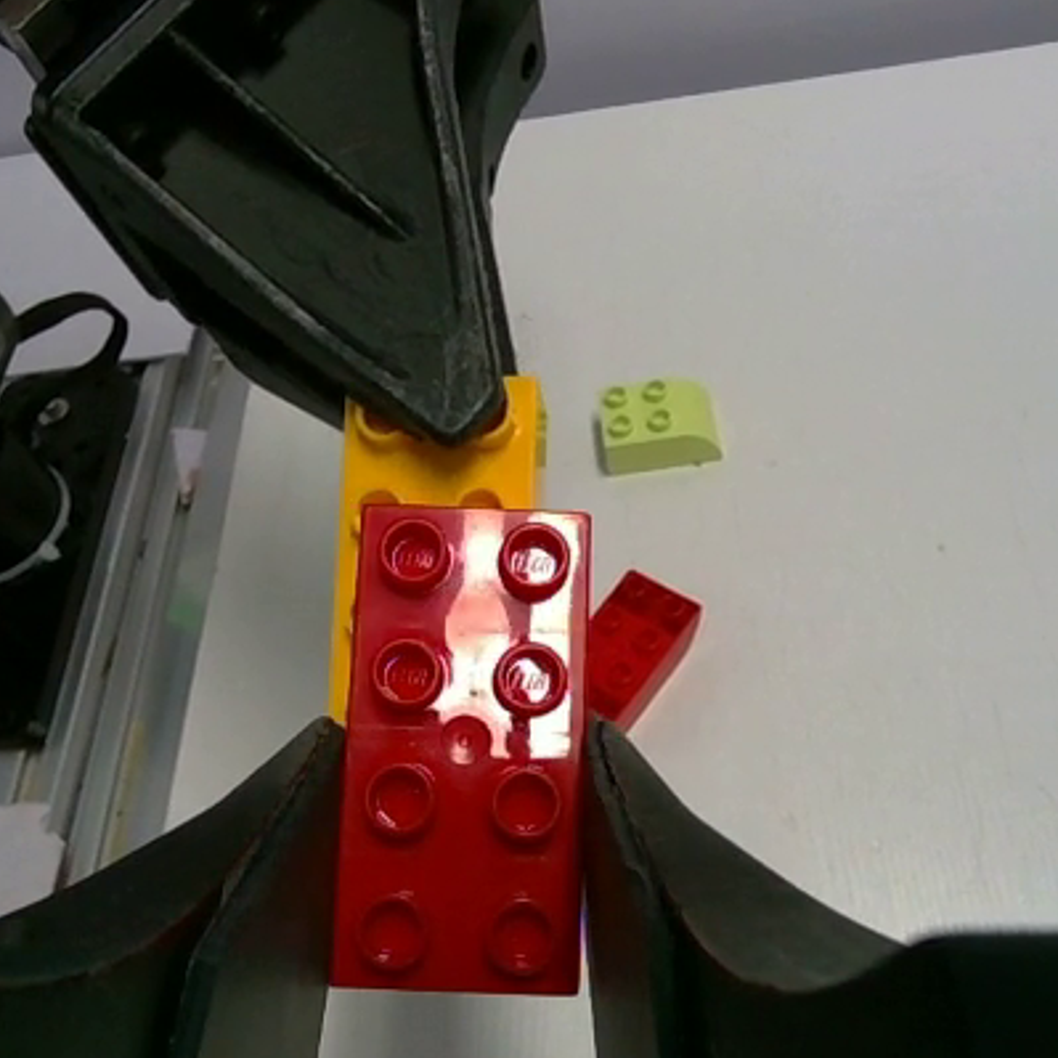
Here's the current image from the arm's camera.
Q: Suppose the robot is aiming for the red eight-stud brick near x=462, y=603 but is positioned above the small red brick near x=637, y=643 by mistake. To fix this, should it move right or left?
(a) left (b) right
A: (a) left
Q: To push the red eight-stud brick near x=462, y=603 toward the small red brick near x=637, y=643, should I put my hand on the left or right side of the red eight-stud brick near x=462, y=603, as seen from the camera?
(a) right (b) left
A: (b) left
Q: Sweeping upward from the bottom border of the picture, would the lime brick near x=656, y=422 be reached before the red eight-stud brick near x=462, y=603?
(a) yes (b) no
A: (b) no
Q: Which of the red eight-stud brick near x=462, y=603 or the lime brick near x=656, y=422 could the wrist camera touch with a longer straight move?
(a) the lime brick (b) the red eight-stud brick
A: (a) the lime brick
